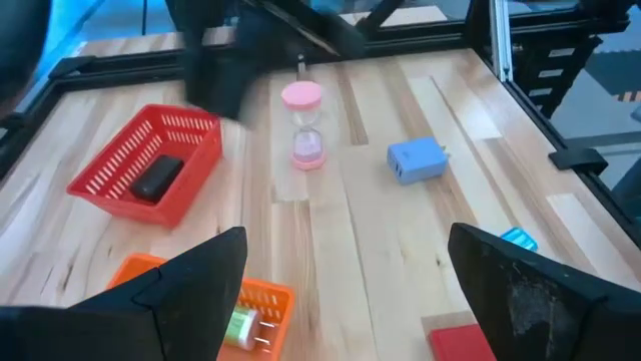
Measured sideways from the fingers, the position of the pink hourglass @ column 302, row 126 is 34mm to the left.
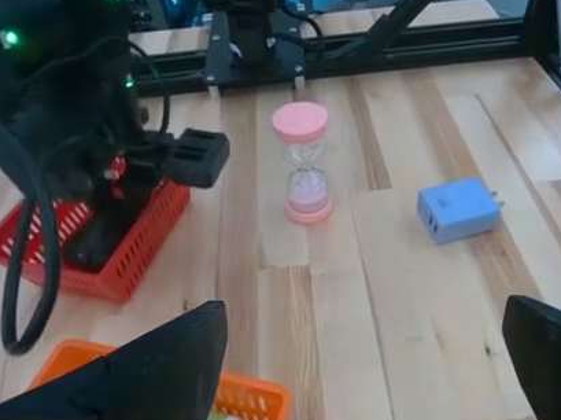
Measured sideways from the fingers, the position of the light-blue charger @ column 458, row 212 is 96mm to the right.
